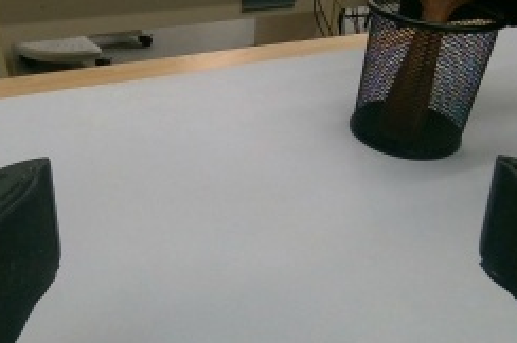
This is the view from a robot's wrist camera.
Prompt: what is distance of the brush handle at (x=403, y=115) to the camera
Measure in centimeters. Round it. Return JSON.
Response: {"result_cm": 32}

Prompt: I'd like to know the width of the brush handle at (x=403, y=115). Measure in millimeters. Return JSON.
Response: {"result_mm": 24}

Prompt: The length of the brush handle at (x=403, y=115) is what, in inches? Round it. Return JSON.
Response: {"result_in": 3}

